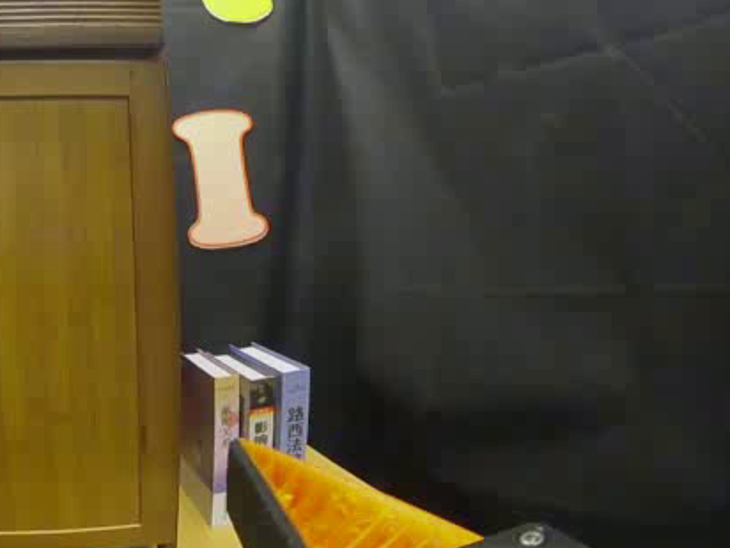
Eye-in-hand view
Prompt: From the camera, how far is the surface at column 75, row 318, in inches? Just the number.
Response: 15.6

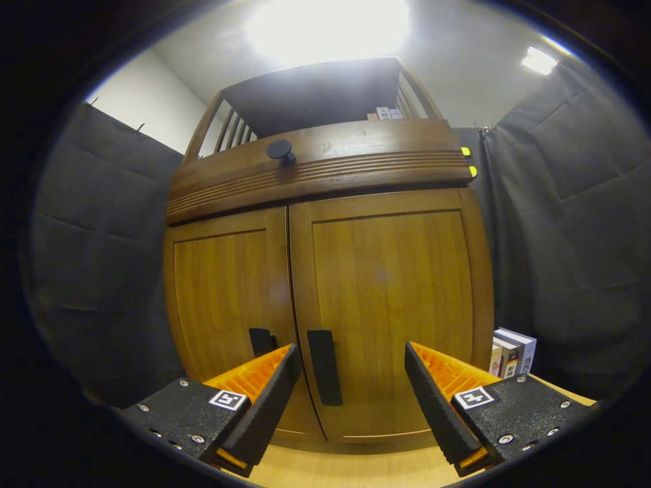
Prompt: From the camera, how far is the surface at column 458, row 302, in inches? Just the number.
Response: 9.0

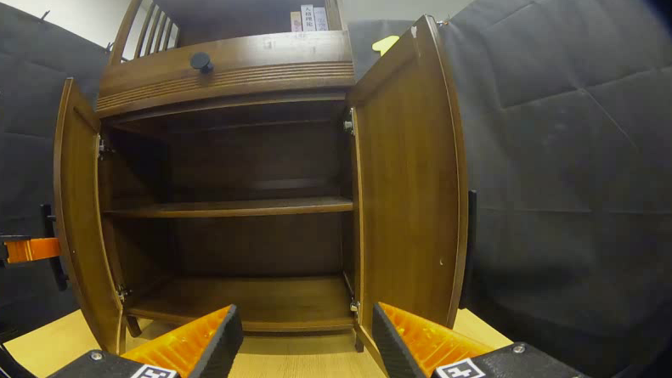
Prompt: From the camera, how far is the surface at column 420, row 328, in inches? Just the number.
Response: 4.3

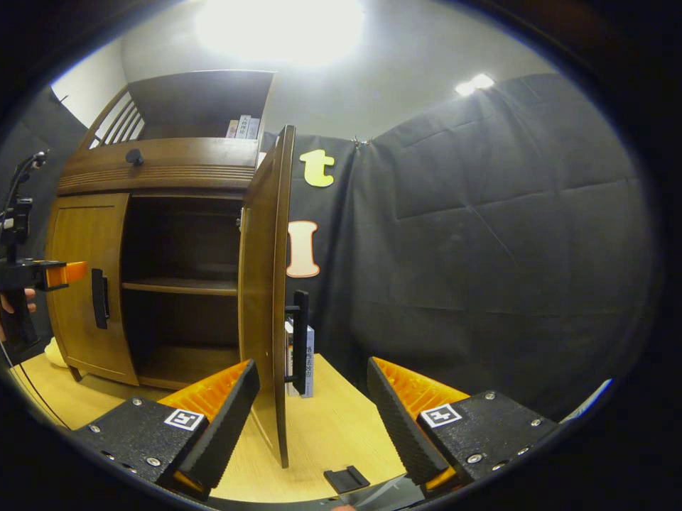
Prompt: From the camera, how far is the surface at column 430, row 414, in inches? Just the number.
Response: 2.5

